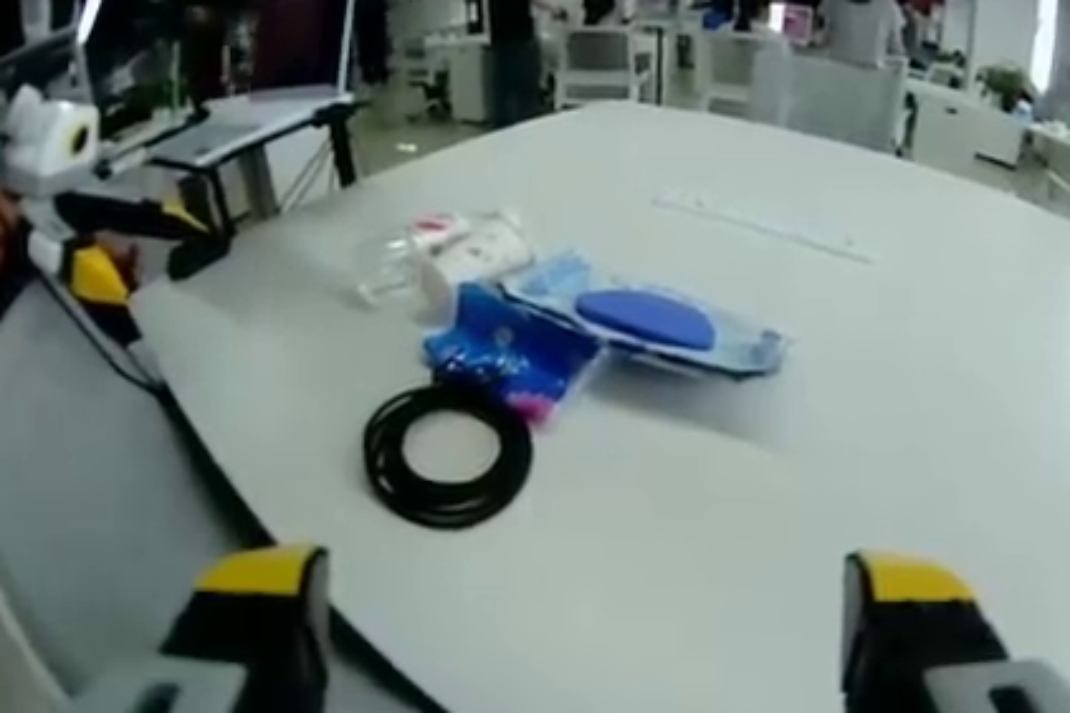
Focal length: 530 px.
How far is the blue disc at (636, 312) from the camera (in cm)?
41.2
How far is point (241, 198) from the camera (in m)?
2.05
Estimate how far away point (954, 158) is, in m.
2.36
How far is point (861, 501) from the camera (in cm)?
27.8
